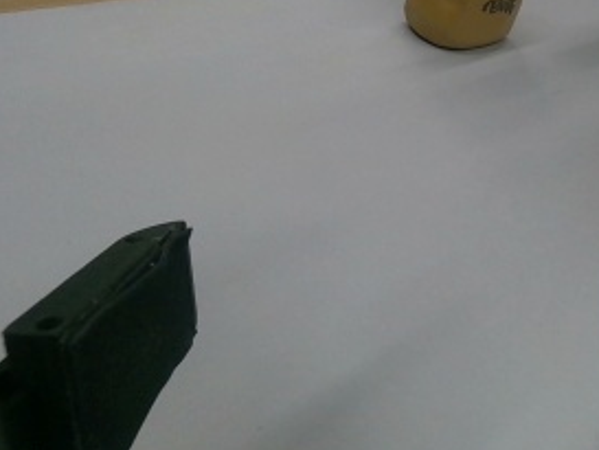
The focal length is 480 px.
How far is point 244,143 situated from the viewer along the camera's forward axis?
9.56 inches

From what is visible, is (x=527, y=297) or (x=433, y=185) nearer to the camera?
(x=527, y=297)

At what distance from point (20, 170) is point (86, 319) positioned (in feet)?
0.612

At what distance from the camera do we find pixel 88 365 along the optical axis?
6.7 cm

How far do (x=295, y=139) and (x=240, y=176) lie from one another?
4.0 centimetres

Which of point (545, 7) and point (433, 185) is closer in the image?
point (433, 185)

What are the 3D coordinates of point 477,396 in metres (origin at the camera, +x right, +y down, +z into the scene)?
(0.058, 0.056, 0.151)

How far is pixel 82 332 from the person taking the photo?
0.065 meters

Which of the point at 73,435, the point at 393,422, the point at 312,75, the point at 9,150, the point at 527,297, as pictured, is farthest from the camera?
the point at 312,75

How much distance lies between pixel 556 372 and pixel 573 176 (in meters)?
0.121

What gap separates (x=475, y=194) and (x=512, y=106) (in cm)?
9.4

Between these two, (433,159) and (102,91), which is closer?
(433,159)

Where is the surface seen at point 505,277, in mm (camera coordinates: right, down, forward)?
(84, 22, 186)

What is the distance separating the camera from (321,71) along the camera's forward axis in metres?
0.299

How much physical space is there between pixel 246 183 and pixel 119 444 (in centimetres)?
15.6

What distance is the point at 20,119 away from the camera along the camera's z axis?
250 mm

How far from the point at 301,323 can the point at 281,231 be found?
1.79 inches

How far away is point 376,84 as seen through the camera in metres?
0.290

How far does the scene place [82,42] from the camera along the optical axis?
0.312 metres

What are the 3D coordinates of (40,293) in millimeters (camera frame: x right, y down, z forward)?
(-90, 24, 177)

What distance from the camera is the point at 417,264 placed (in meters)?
0.190

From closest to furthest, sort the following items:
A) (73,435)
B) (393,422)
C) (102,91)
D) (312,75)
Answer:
(73,435) < (393,422) < (102,91) < (312,75)

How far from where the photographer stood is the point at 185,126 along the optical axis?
252 millimetres
